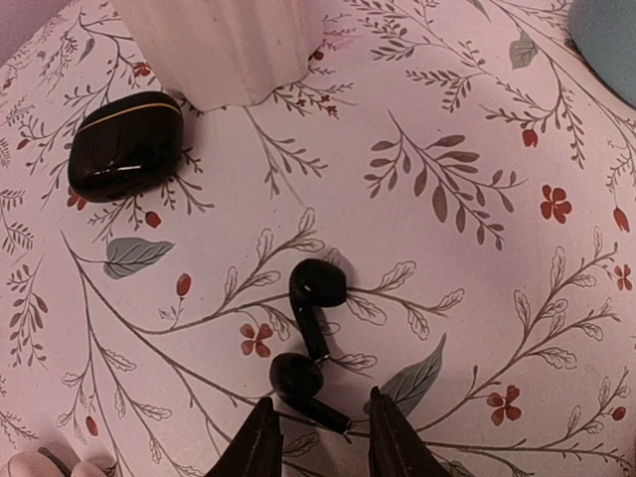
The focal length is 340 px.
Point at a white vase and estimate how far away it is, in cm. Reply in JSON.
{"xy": [222, 52], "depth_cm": 10.5}
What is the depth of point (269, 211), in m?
0.120
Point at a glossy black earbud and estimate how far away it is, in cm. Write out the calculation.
Location: (316, 282)
Endpoints: (318, 259), (318, 361)
Apparent size = 361 - 259 = 102 px
Real size ≈ 3.2 cm
Distance = focal length · real size / apparent size = 340 · 3.2 / 102 = 10.7 cm
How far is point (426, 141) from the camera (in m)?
0.125
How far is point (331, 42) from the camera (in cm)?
14.6
